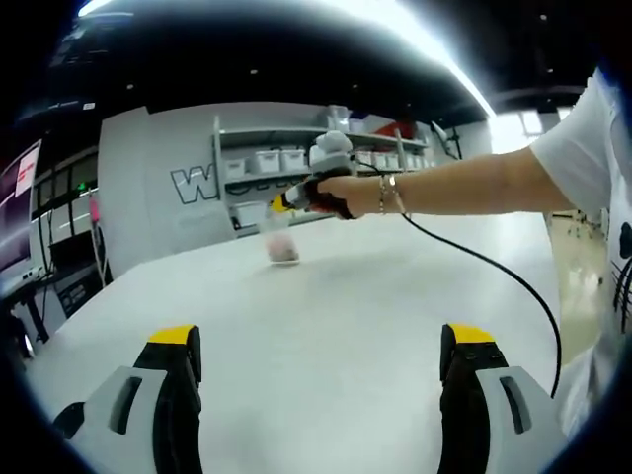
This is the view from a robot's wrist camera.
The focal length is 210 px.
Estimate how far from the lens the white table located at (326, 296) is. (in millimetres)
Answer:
around 281 mm
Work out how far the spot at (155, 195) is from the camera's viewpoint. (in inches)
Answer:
around 88.0 in
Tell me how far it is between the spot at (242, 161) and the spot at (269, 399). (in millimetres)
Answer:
around 2833 mm
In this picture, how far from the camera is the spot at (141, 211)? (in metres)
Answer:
around 2.095 m
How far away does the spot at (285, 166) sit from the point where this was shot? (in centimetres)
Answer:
around 264.9 cm
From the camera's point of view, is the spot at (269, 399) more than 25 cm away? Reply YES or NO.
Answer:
NO
